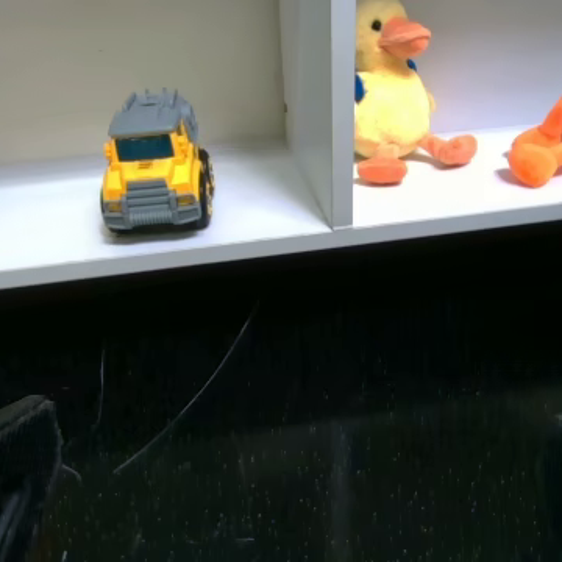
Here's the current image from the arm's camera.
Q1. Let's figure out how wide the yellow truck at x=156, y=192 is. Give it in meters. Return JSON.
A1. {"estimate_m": 0.065}

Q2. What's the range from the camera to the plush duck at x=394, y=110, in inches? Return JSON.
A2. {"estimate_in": 13.8}

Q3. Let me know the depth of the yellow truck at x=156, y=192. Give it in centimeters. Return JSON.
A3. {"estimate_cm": 29.1}

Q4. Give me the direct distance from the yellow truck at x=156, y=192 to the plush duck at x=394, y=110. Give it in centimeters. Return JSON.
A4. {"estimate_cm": 17.6}

